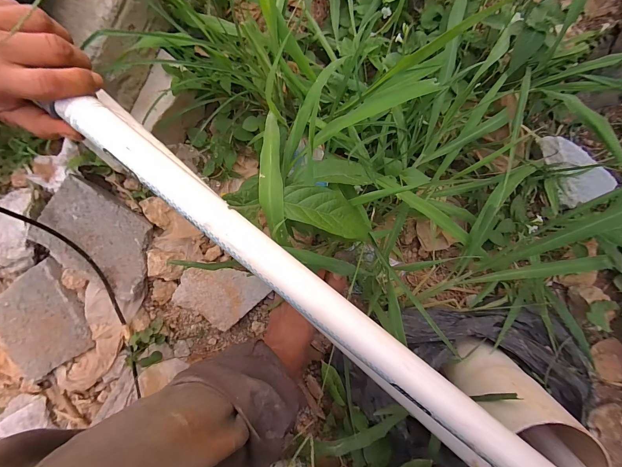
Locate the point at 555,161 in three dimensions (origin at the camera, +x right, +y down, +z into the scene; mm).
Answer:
(381, -112, 443)

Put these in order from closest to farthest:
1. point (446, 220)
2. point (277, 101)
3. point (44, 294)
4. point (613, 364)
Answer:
point (446, 220) → point (277, 101) → point (613, 364) → point (44, 294)

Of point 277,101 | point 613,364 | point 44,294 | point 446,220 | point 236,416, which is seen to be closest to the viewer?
point 236,416

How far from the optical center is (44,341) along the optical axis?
1.884 feet

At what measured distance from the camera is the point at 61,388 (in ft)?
1.95

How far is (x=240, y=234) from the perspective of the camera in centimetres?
24.9

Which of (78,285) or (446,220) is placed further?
(78,285)

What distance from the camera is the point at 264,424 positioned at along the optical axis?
277 millimetres

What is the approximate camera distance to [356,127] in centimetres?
41.9

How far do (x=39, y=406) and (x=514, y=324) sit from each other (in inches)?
33.86

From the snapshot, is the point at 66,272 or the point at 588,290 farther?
the point at 66,272

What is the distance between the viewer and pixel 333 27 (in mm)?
467

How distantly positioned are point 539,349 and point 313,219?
416 mm

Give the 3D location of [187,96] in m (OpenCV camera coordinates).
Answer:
(-0.202, -0.226, 0.493)

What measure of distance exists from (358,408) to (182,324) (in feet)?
1.18

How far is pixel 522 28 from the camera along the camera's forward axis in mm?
363

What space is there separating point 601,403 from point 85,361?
90.7 centimetres

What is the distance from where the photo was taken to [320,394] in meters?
0.54

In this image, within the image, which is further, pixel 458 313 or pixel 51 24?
pixel 458 313

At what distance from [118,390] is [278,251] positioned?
0.52 meters

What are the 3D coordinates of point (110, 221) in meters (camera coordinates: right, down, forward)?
(-0.346, -0.022, 0.533)

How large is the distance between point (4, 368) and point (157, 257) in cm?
39.3

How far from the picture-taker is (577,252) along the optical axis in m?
0.45
